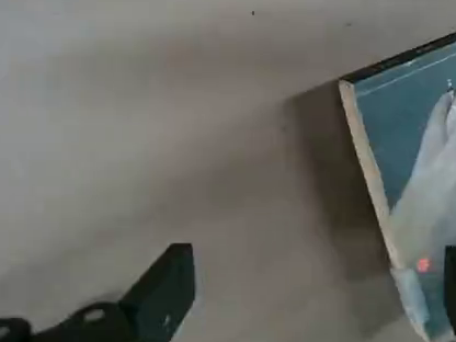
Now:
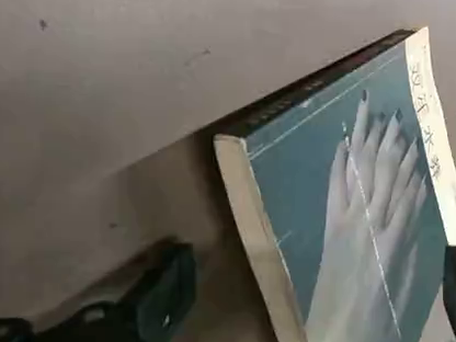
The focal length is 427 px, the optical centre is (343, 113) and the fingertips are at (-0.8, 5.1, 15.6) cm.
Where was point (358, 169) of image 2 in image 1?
out of view
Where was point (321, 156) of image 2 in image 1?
[422, 102]
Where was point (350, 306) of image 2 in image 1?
[434, 220]
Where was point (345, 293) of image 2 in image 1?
[431, 209]
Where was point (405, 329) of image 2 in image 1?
out of view
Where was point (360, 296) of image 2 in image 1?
[447, 215]
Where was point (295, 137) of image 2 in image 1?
[396, 87]
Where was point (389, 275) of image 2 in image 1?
out of view
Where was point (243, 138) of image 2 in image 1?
[352, 83]
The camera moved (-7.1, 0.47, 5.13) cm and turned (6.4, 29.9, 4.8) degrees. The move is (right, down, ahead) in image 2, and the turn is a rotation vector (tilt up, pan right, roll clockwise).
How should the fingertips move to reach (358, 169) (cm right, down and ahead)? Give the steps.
In image 1: out of view, so can't triangulate
Depth by eye ≈ 20.3 cm
Right of the camera = (x - centre x) × depth / focal length = (358 - 343) × 20.3 / 427 = 0.7 cm
Down from the camera = (y - centre y) × depth / focal length = (169 - 113) × 20.3 / 427 = 2.7 cm
From the fingertips = (right, down, depth) - fingertips = (0.7, 2.7, 20.3) - (-0.8, 5.1, 15.6) = (1.5, -2.4, 4.7) cm
Would the fingertips close on that exact spot? no
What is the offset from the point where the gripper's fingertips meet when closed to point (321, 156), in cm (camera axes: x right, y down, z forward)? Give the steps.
In image 1: (422, 102)
Lens distortion: small
Corrected for the turn = (422, 102) rotated by (-6.4, -29.9, -4.8) degrees = (193, 154)
Disparity in x = 193 - 321 = -128 px
Pixels from centre = 193 - 343 = -150 px
Depth = (focal length × move right - pixels from centre × move ahead) / disparity = (427 × (-7.1) - (-150) × 5.13) / (-128) = (-3031.7 - (-769.5)) / (-128) = -2262.2 / (-128) = 17.7 cm
Right of the camera = (x - centre x) × depth / focal length = (321 - 343) × 17.7 / 427 = -0.9 cm
Down from the camera = (y - centre y) × depth / focal length = (156 - 113) × 17.7 / 427 = 1.8 cm
From the fingertips = (right, down, depth) - fingertips = (-0.9, 1.8, 17.7) - (-0.8, 5.1, 15.6) = (-0.1, -3.3, 2.1) cm
Would the fingertips close on that exact spot? no
